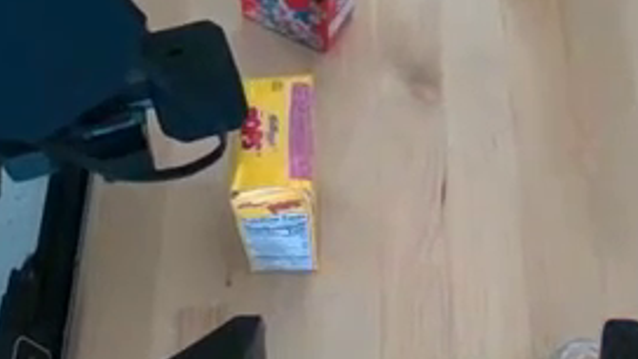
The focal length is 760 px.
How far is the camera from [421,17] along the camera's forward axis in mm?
572

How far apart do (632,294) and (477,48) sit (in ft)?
0.682

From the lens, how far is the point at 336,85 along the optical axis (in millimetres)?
548

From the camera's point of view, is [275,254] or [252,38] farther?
[252,38]

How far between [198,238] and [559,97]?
0.890 feet

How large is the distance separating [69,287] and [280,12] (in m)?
0.231

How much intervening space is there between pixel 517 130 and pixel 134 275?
0.902ft

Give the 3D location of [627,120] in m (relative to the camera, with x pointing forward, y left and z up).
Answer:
(0.530, -0.219, 0.042)

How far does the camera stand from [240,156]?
383 mm

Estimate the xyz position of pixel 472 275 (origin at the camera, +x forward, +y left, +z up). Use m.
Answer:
(0.482, -0.099, -0.062)

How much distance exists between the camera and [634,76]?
546mm

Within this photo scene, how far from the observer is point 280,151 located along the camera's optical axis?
382 millimetres

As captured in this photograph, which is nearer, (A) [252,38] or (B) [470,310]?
(B) [470,310]

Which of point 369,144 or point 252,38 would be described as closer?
point 369,144

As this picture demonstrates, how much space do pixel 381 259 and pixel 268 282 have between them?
0.240ft

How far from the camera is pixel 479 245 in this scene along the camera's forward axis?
19.34 inches

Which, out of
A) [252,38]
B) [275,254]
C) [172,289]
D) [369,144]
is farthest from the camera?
[252,38]

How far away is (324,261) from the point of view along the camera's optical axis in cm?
48.9

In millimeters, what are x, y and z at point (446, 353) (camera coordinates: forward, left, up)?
(460, -79, -107)

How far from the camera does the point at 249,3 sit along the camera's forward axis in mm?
552

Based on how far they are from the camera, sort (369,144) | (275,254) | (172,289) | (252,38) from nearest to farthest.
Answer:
(275,254) → (172,289) → (369,144) → (252,38)

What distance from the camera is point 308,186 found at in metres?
0.379

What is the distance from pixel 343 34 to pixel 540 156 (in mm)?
169
